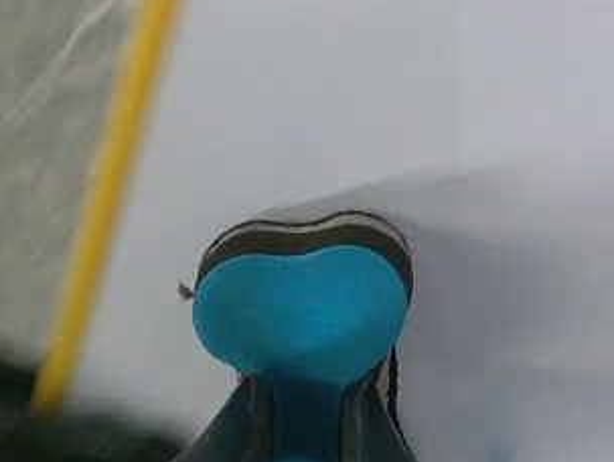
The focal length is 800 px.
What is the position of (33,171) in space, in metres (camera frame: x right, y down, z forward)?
(-0.155, -0.033, 0.462)

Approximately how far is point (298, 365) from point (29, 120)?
0.38 m

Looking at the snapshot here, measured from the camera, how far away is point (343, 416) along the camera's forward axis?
0.12 metres

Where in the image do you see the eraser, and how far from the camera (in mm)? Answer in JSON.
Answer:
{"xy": [302, 304], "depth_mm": 129}

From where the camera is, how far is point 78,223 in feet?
1.42

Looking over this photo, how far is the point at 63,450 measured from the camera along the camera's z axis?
164 millimetres

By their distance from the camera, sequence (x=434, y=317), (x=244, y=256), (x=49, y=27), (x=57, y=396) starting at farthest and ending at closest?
1. (x=49, y=27)
2. (x=57, y=396)
3. (x=434, y=317)
4. (x=244, y=256)

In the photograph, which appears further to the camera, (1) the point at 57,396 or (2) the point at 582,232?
(1) the point at 57,396

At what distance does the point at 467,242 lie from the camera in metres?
0.14

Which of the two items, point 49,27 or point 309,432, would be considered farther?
point 49,27

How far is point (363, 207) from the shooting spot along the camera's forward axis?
14.5 centimetres

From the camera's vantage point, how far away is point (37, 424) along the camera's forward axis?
165 mm

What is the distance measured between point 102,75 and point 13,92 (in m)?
0.09

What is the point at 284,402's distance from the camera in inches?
5.25

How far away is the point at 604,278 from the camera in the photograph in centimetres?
14.0

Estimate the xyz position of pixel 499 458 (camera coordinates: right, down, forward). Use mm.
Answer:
(40, 47, 161)

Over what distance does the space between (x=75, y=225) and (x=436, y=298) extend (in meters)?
0.32
